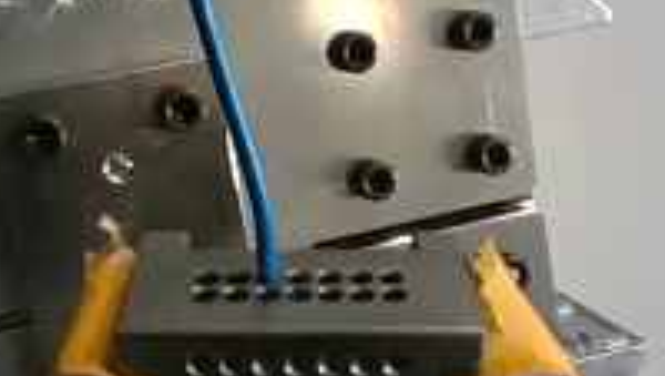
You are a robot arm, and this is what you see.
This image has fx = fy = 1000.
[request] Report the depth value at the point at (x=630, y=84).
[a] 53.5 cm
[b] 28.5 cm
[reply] b
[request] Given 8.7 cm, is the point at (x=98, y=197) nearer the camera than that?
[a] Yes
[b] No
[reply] b
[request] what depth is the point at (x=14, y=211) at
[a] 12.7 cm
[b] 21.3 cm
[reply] b
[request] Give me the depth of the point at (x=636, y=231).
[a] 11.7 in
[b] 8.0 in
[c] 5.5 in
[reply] a
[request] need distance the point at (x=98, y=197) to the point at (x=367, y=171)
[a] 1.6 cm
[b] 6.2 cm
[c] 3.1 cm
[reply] b
